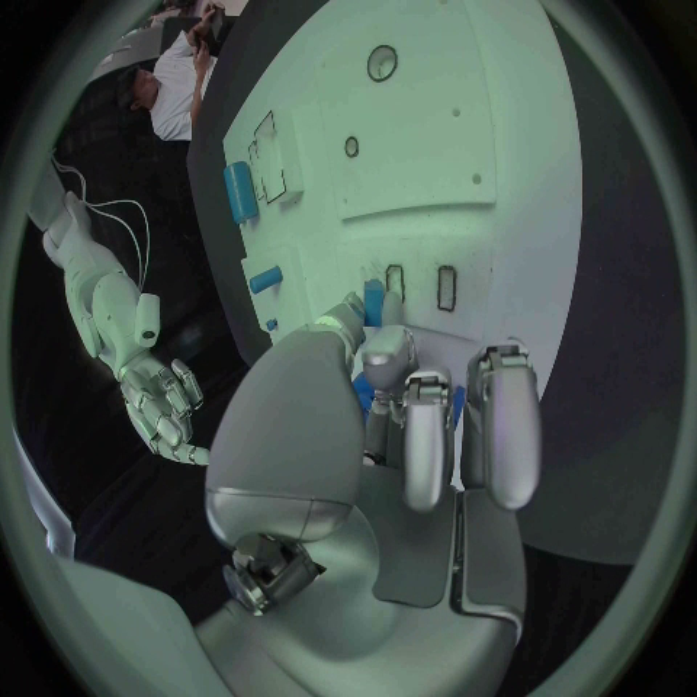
### Is the surface at (333, 141) out past 200 millimetres from the camera? (yes/no)
no

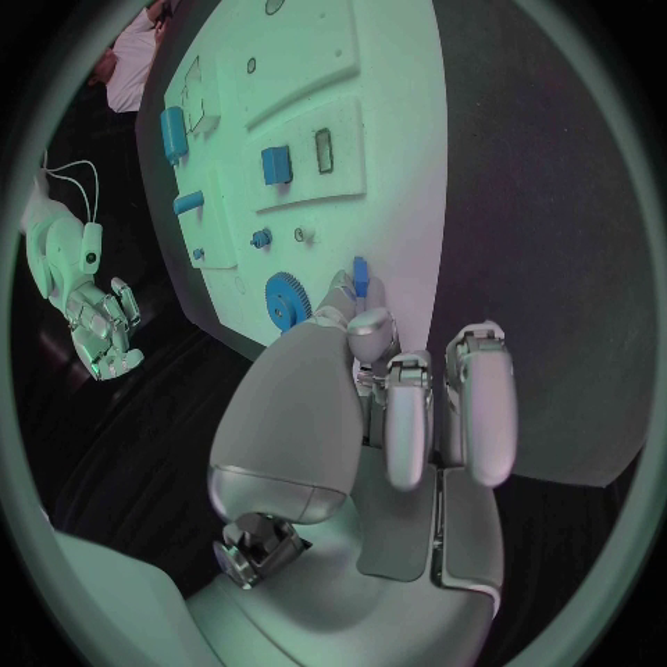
### Is the surface at (428, 327) out past 100 millimetres from the camera? (yes/no)
yes

